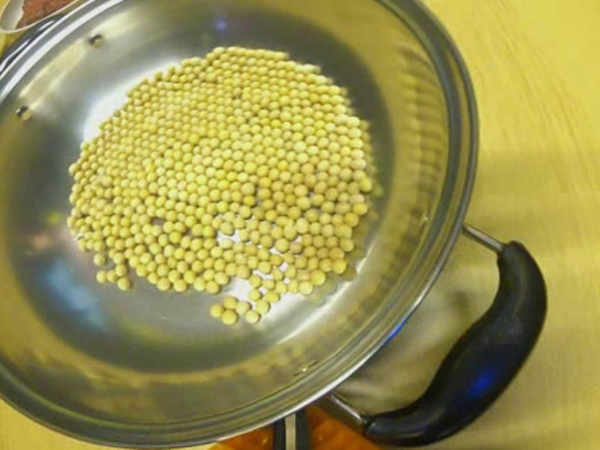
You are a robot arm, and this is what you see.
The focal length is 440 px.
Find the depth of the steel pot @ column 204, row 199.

20.3 centimeters.

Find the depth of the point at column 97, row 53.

22.4 centimeters.

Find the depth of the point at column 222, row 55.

22.8 centimeters.

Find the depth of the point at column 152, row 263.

19.8 centimeters.

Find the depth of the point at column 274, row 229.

19.0 centimeters.

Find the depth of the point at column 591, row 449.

14.5 centimeters.

